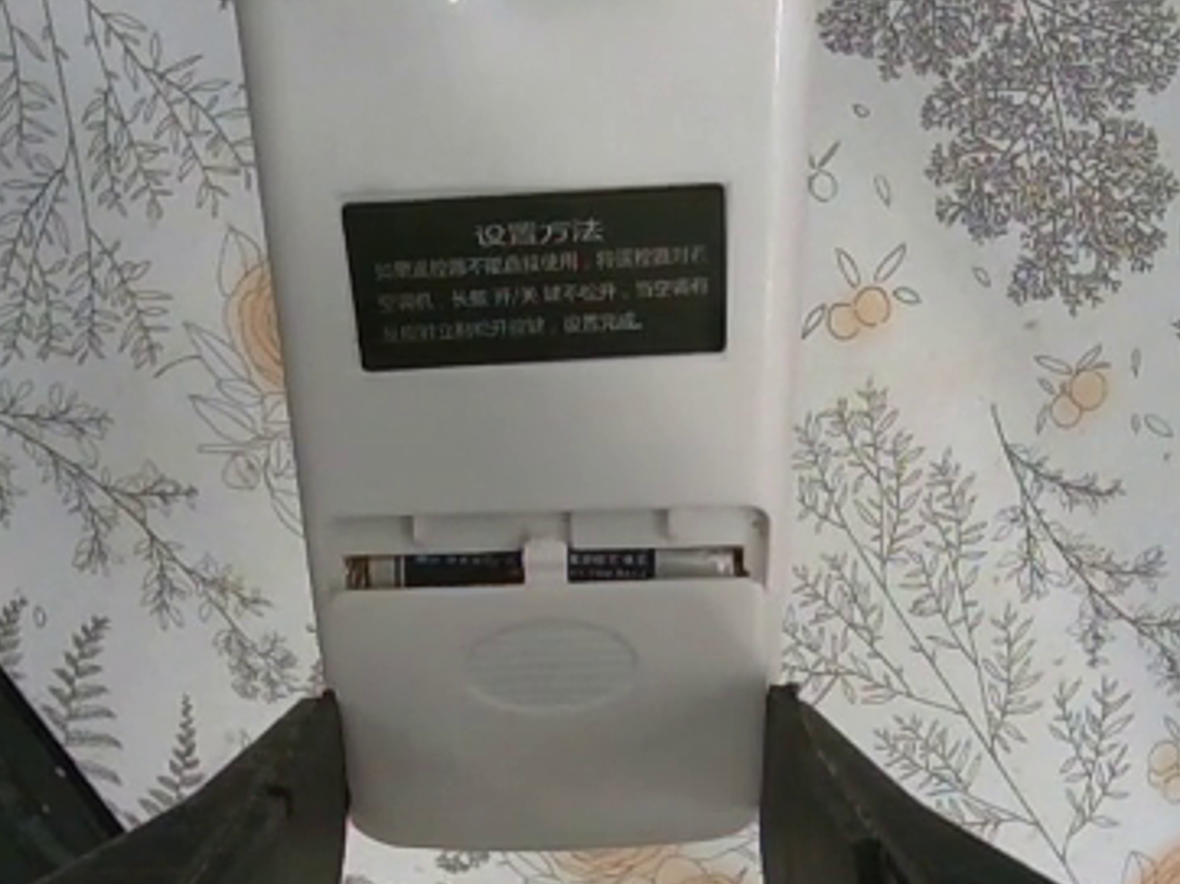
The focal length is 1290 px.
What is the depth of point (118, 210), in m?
0.29
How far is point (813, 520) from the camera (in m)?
0.33
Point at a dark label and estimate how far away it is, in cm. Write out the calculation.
Pixel: (604, 272)
Edges: (353, 288), (724, 267)
Size in pixels = sqrt((724 - 353)^2 + (288 - 267)^2) = 372 px
Actual size ≈ 3.6 cm
Distance = focal length * actual size / size in pixels = 1290 * 3.6 / 372 = 12.5 cm
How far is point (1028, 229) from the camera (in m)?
0.31
